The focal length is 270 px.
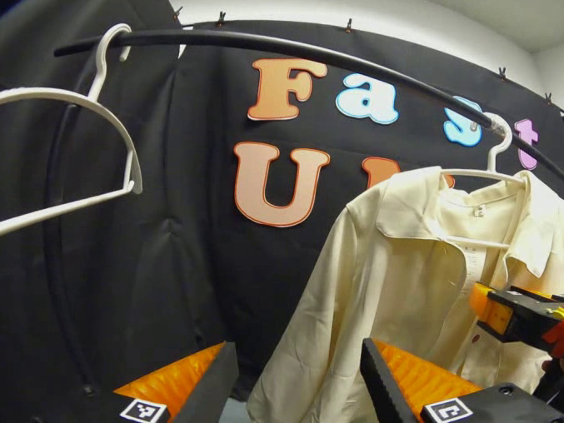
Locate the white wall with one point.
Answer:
(350, 9)

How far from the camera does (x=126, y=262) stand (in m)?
0.713

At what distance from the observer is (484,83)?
756 millimetres

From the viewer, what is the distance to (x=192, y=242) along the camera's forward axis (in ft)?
3.147

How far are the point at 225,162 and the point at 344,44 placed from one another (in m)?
0.716

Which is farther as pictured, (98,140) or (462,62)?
(462,62)

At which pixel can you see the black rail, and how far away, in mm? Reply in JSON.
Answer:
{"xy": [308, 54], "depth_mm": 194}

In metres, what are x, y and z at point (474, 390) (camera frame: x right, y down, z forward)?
(0.075, 0.080, 0.060)

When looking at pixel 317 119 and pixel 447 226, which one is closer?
pixel 447 226

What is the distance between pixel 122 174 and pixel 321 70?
782 mm

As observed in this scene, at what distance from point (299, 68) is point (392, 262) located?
34.59 inches

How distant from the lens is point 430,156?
0.810m

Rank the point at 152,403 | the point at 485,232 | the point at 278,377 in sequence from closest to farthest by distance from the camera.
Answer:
the point at 152,403, the point at 485,232, the point at 278,377

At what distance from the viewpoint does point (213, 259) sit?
984 mm

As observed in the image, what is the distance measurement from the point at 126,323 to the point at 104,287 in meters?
0.164

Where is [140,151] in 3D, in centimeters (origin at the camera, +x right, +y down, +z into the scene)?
(-45.6, -22.1, 75.3)

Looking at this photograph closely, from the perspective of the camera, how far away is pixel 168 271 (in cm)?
89.1

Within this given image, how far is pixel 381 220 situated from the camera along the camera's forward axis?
30.2cm

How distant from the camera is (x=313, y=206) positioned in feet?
2.886
